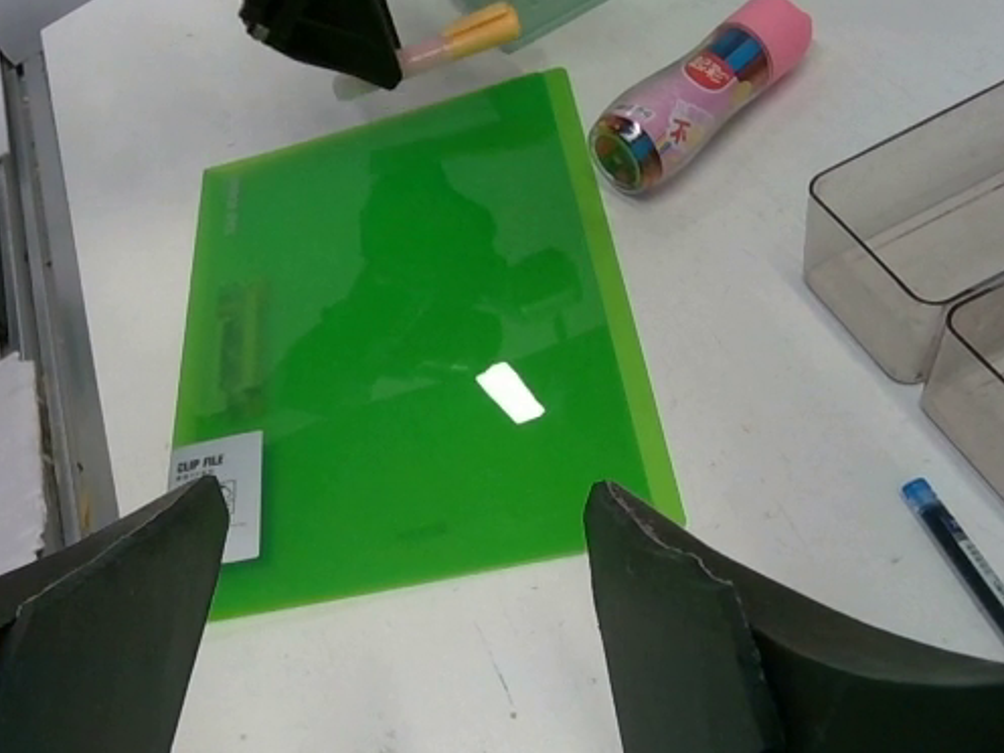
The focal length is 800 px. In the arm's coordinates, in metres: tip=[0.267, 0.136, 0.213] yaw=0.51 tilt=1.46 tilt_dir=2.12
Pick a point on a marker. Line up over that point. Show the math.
Marker: pixel (948, 533)
Spot straight below the gripper: (565, 715)
Error right in the picture ≈ 0.148 m
Error up in the picture ≈ 0.054 m
Picture right, in the arm's axes = (cos(yaw), sin(yaw)) = (cos(0.51), sin(0.51)) = (0.873, 0.488)
Picture up, in the arm's axes = (-sin(yaw), cos(yaw)) = (-0.488, 0.873)
Move = error right × picture right + error up × picture up = 0.148 × (0.873, 0.488) + 0.054 × (-0.488, 0.873) = (0.103, 0.119) m
Goal = tip + move = (0.267, 0.136) + (0.103, 0.119) = (0.370, 0.255) m
Distance to move = √(0.103² + 0.119²) = 0.157 m
Already lined up (within 0.02 m)? 0.157 ≥ 0.02, so no
